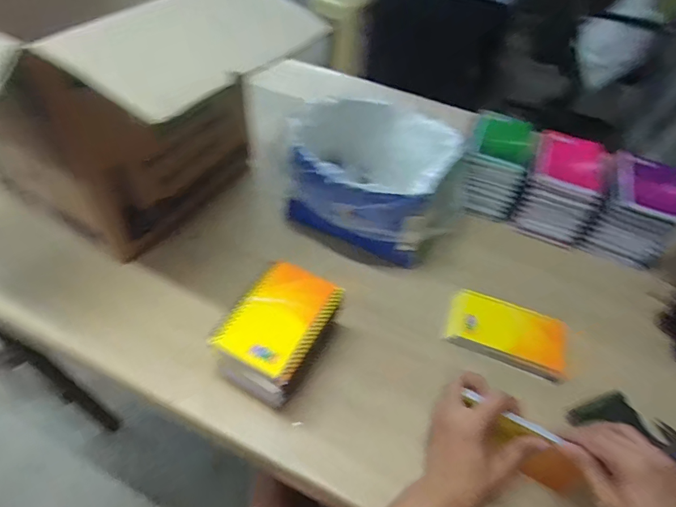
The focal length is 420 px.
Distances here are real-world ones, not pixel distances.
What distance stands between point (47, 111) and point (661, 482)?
2.161ft

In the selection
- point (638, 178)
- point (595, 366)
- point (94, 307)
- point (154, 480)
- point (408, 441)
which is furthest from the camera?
point (154, 480)

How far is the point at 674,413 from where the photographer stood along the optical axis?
57.6cm

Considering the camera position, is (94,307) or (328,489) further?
(94,307)

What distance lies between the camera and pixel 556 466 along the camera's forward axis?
1.437ft

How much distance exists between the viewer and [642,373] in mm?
603

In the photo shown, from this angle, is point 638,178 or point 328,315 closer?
point 328,315

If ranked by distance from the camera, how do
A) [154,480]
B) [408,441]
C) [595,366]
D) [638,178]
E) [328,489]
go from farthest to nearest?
[154,480] > [638,178] > [595,366] > [408,441] > [328,489]

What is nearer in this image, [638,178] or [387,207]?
[387,207]

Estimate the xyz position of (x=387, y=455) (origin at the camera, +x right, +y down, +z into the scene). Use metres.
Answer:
(0.053, 0.219, 0.454)

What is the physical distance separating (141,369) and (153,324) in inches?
2.39

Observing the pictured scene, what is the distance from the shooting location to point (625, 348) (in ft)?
2.003

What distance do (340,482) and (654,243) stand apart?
60.3cm

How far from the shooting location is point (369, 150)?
2.407 feet

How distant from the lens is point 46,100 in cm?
42.3

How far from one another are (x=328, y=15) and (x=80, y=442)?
2.436 metres

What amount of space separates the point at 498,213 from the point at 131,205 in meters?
0.568

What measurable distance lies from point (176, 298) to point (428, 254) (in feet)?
1.181

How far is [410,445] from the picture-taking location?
0.468 m

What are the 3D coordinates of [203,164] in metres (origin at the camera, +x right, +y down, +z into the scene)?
(-0.204, -0.135, 0.633)

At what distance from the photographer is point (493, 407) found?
0.404 m

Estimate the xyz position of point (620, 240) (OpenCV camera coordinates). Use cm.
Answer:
(45.0, -2.0, 69.3)

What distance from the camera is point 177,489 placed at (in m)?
1.177
